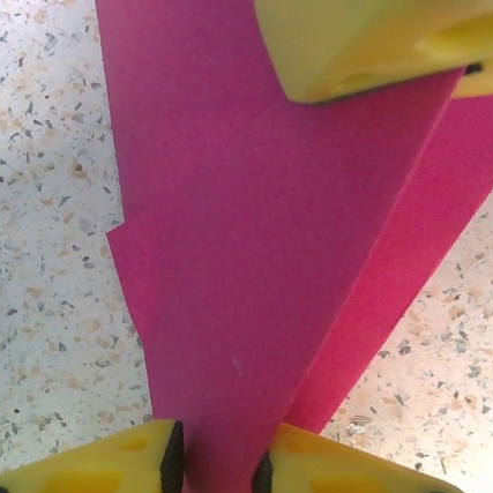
**Question:** Tell me whether the paper near (261, 196) is above or below the gripper axis in the wrist view, and how far. In centimetres, please. Positive means down.
**Answer:** -5.1

**Question:** How much lateral travel brings the tool tip in line with the paper near (261, 196) (centimetres)? Positive means right.
**Answer:** 0.7

